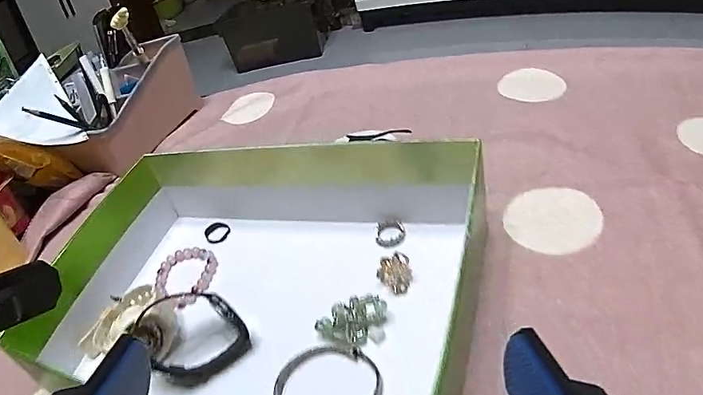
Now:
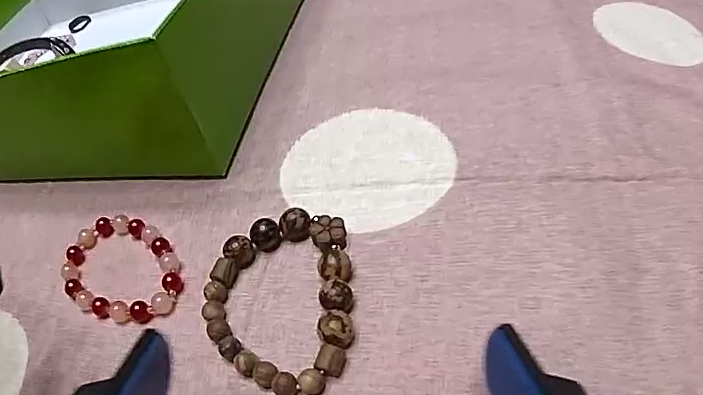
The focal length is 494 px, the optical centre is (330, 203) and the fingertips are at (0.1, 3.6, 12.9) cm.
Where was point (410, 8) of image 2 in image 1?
[593, 305]
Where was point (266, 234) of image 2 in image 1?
out of view
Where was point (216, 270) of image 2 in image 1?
out of view
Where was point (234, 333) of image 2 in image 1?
out of view
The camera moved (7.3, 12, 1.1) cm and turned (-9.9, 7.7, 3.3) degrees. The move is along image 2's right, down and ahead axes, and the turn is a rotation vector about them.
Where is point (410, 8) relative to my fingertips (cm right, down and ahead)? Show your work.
In image 1: (593, 305)
Lens distortion: too large to triangulate
Depth ≈ 27.2 cm
Right of the camera ≈ 4.7 cm
Down from the camera ≈ -11.5 cm
Offset = (right, down, depth) − fingertips = (4.7, -11.5, 27.2) − (0.1, 3.6, 12.9) = (4.6, -15.1, 14.3) cm
Between the fingers? no
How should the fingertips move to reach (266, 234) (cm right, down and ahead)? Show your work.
In image 1: out of view, so can't triangulate
Depth ≈ 17.9 cm
Right of the camera = (x − centre x) × depth ÷ focal length = (266 − 330) × 17.9 ÷ 494 = -2.3 cm
Down from the camera = (y − centre y) × depth ÷ focal length = (234 − 203) × 17.9 ÷ 494 = 1.1 cm
Offset = (right, down, depth) − fingertips = (-2.3, 1.1, 17.9) − (0.1, 3.6, 12.9) = (-2.4, -2.5, 5.0) cm
Between the fingers? no
